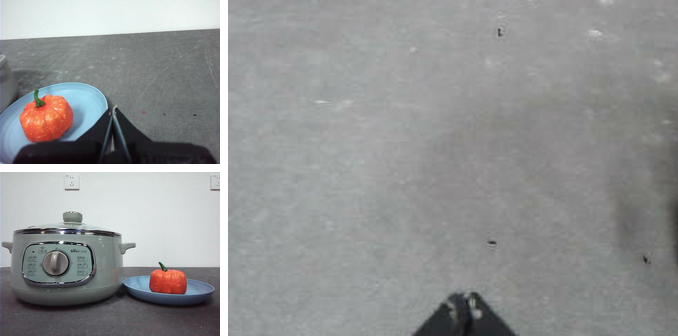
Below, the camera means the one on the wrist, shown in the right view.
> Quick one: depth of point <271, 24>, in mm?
~490 mm
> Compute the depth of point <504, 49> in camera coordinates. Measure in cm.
~47.5 cm
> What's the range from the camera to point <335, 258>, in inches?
~11.3 in
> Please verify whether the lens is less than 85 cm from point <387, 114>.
yep
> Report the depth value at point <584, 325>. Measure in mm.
~262 mm
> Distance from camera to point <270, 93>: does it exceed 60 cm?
nope
